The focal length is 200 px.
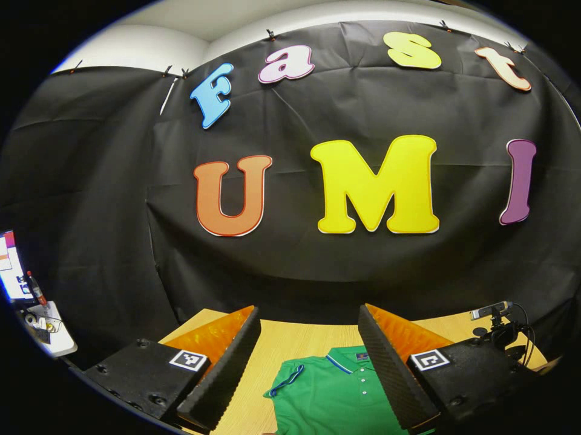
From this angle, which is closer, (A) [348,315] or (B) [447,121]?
(B) [447,121]

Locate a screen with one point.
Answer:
[7,266]

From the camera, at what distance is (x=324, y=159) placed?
491mm

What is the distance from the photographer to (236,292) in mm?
627

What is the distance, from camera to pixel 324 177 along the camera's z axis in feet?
1.641

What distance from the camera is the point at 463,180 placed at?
0.355 metres

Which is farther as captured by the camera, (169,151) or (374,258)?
(169,151)

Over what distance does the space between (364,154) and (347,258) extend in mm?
323

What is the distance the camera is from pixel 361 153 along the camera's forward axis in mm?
456

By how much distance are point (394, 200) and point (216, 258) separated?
58.9 cm

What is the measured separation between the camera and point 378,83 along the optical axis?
38.3 centimetres

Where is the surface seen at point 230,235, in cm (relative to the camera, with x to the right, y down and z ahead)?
(-19.2, 6.4, 60.0)

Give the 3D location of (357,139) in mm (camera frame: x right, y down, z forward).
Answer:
(173, -235, 452)

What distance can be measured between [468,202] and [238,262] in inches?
28.69

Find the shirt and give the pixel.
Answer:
(328, 393)

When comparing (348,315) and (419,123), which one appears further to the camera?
(348,315)

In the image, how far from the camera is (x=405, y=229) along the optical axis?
435 millimetres

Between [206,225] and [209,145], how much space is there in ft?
1.031

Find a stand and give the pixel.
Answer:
(494,319)

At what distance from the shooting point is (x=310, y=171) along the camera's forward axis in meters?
0.518
